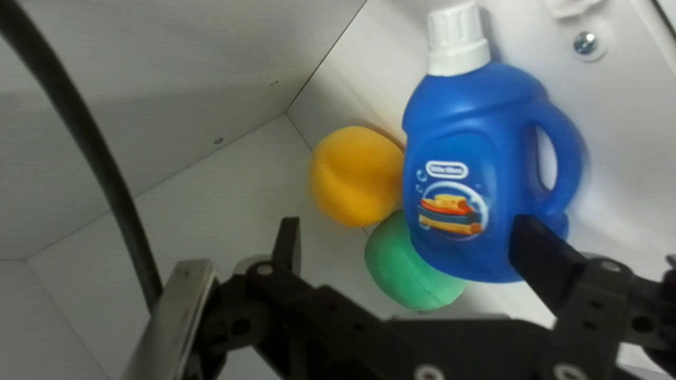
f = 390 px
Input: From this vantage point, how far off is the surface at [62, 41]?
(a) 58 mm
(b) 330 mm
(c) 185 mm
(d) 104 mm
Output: d
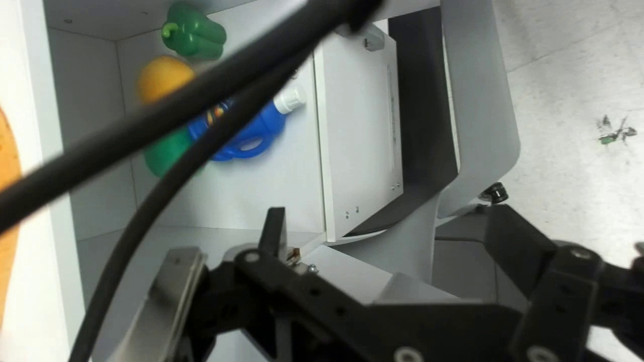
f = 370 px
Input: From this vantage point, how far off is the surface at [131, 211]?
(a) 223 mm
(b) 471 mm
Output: b
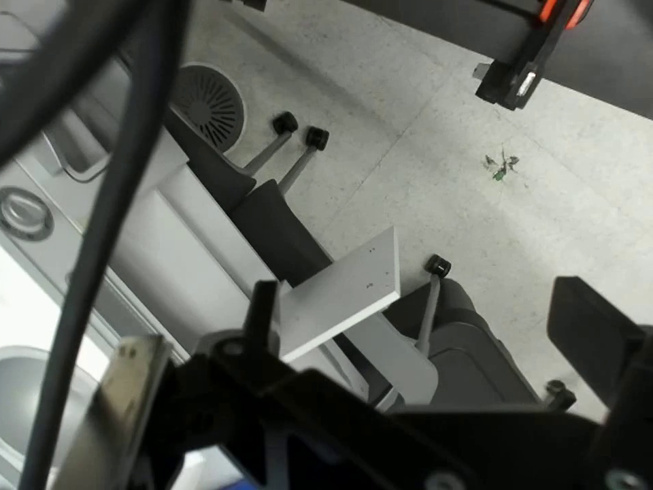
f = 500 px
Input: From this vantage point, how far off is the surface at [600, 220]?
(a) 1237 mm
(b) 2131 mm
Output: a
